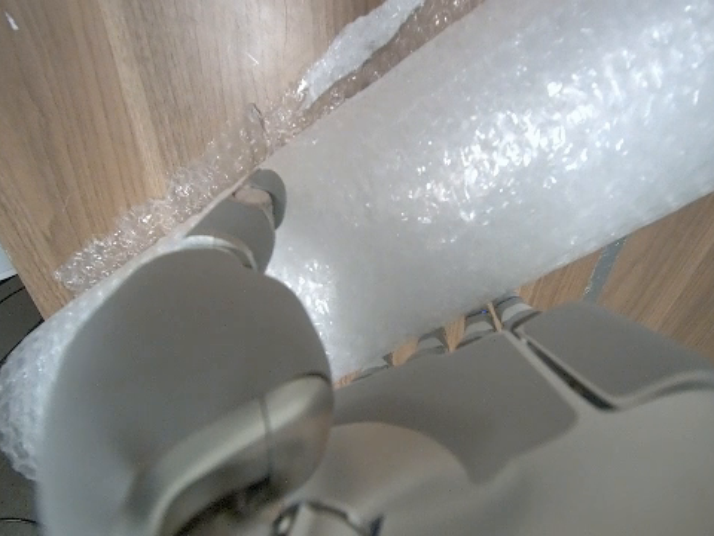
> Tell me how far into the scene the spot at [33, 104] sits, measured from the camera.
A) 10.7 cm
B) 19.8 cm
B
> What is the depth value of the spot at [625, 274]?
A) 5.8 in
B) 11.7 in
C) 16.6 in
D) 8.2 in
B
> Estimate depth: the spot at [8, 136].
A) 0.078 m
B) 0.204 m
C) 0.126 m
B
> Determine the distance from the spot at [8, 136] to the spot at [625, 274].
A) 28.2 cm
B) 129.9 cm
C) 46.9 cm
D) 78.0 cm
C
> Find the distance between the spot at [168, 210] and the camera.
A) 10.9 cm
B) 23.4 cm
B
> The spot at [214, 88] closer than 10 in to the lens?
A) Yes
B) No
A
